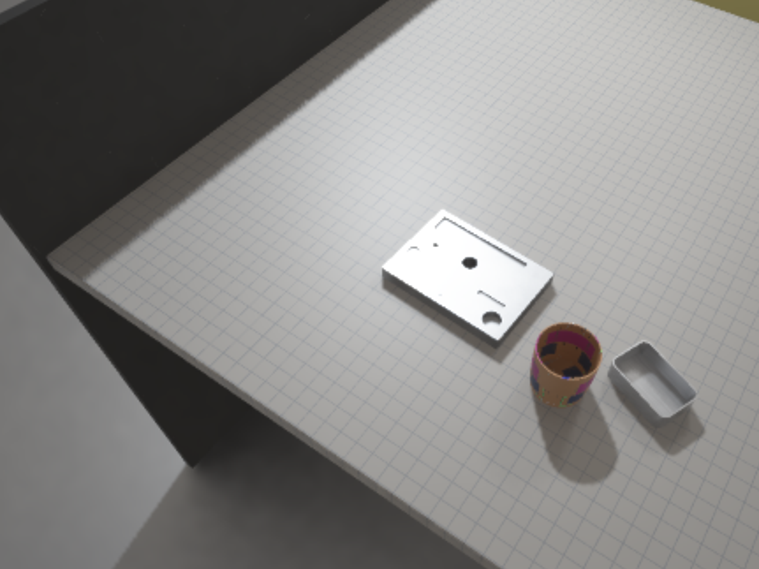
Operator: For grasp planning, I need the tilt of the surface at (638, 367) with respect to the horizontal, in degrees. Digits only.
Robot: 1
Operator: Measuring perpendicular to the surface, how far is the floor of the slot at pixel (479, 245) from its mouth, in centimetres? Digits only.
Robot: 0.5
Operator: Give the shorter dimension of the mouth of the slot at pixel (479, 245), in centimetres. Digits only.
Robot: 2.8
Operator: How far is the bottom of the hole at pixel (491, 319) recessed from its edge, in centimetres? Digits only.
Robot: 1.1
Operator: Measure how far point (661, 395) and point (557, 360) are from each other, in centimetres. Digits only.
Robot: 13.4
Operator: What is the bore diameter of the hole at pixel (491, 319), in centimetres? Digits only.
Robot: 2.6
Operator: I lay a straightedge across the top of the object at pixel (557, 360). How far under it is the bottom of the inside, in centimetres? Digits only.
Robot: 7.6
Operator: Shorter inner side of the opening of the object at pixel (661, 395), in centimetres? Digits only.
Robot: 5.8
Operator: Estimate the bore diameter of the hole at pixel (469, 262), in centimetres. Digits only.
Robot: 2.3
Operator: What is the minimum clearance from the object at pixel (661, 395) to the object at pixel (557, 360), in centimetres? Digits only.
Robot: 2.7
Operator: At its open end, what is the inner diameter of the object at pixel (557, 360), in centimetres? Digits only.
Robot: 7.5
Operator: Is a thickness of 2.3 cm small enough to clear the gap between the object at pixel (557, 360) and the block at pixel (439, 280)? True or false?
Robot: True.
